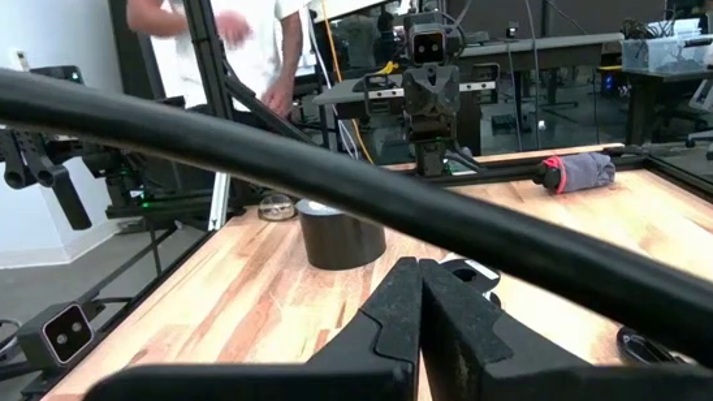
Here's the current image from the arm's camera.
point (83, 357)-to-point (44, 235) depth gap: 216.3 cm
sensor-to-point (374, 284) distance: 47.1 cm
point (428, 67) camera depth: 55.8 cm
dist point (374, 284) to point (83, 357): 29.3 cm
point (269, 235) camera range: 65.5 cm
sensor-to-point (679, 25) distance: 208.6 cm
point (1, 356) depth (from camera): 159.6 cm
